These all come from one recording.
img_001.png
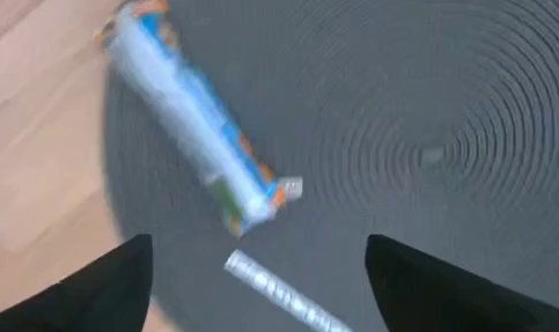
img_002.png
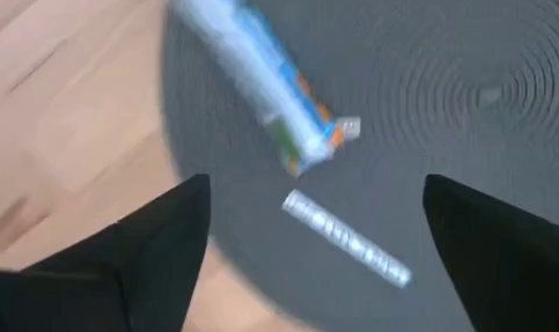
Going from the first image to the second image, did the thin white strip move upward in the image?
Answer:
yes
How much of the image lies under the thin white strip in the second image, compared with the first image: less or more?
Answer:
more
